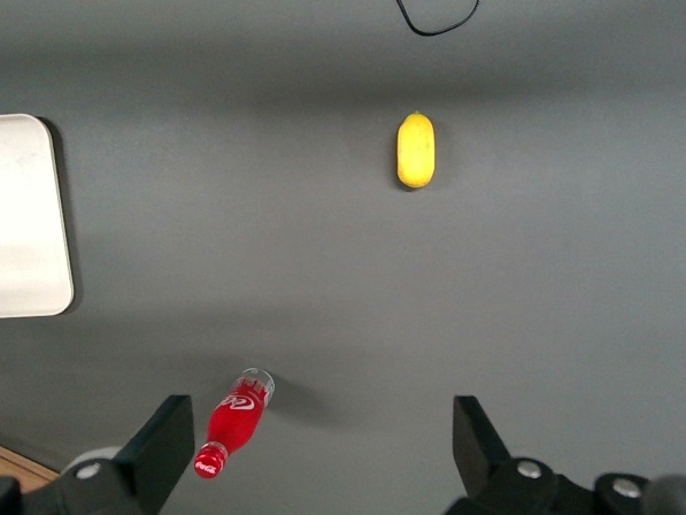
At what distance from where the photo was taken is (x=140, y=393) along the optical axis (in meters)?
0.625

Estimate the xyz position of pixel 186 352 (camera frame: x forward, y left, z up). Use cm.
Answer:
(61.1, 20.8, -12.6)

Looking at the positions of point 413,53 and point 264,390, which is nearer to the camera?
point 413,53

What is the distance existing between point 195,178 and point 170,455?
0.491 metres

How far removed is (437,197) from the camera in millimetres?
563

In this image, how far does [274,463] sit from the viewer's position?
0.630 meters

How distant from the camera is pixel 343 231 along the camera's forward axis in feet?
1.889

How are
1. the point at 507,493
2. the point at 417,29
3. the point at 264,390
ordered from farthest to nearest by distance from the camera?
the point at 264,390 → the point at 417,29 → the point at 507,493

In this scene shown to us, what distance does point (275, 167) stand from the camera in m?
0.567

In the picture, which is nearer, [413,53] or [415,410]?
[413,53]

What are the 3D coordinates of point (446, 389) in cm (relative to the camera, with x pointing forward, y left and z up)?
(61.2, -13.8, -17.6)

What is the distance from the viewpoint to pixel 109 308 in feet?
1.983

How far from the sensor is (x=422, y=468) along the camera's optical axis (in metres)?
0.623

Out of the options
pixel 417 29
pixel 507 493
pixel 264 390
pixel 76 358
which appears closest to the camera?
pixel 507 493

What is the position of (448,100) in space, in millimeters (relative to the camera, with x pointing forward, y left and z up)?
(547, -128, 190)

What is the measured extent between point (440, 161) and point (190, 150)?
12.25 inches

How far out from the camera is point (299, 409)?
61.5 centimetres

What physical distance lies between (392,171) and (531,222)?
183mm

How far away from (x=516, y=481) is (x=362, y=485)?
593mm

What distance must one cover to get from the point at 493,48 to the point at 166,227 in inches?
17.96

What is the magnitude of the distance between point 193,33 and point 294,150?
0.590 ft

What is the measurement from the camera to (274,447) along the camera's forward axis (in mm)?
626

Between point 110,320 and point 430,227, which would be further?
point 110,320
